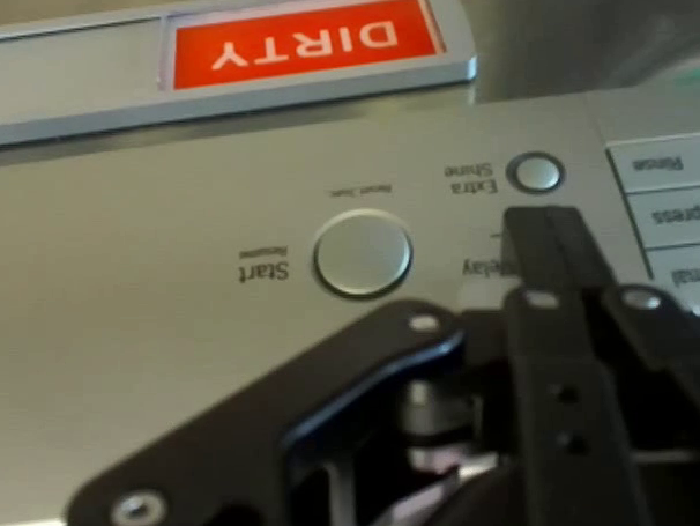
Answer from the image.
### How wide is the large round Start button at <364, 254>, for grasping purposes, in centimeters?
Best guess: 2.2 cm.

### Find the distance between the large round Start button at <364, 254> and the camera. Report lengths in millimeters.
Depth: 183 mm.

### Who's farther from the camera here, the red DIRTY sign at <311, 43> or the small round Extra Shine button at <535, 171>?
The red DIRTY sign is deeper.

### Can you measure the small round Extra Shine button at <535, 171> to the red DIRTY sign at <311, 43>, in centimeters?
Roughly 8.6 cm.

